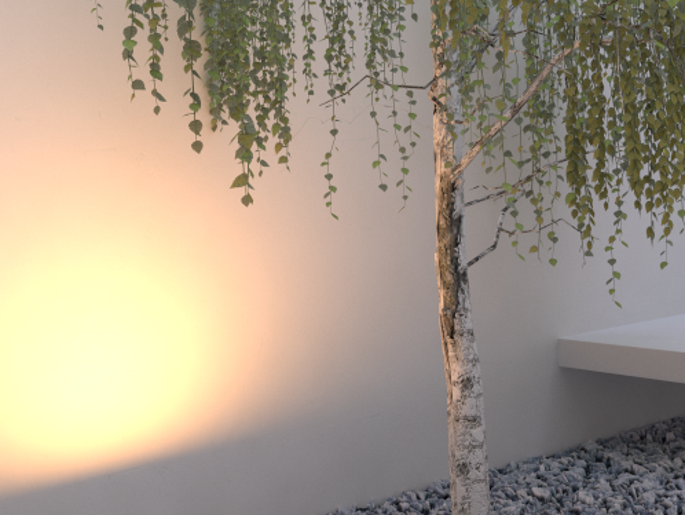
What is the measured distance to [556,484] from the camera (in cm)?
371

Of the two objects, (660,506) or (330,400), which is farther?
(330,400)

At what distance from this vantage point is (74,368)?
3227 millimetres

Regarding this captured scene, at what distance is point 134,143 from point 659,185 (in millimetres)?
1541

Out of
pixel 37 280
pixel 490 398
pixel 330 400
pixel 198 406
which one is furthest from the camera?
pixel 490 398

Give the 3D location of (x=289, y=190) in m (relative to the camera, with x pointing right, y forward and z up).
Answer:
(-0.15, 3.54, 0.20)

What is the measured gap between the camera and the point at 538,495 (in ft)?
11.9

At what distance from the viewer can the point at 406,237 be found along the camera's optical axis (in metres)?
3.77

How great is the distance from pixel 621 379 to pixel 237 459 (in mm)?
1589

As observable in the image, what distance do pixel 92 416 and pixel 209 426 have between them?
340 mm

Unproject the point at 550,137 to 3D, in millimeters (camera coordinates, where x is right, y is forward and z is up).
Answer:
(737, 4080, 431)

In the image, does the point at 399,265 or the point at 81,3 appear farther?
the point at 399,265

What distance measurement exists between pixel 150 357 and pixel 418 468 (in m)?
1.01

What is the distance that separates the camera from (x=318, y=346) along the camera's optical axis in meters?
3.61

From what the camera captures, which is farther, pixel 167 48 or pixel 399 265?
pixel 399 265

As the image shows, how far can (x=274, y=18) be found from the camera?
2.53 metres

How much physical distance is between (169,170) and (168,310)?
39 centimetres

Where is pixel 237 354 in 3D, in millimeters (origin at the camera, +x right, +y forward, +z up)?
(-290, 3468, -284)

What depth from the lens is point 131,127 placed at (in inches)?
129

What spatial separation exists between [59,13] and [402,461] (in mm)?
1714

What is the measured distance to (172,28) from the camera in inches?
131

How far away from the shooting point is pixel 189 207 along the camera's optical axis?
3379 mm

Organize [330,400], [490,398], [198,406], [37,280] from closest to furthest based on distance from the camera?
[37,280] → [198,406] → [330,400] → [490,398]
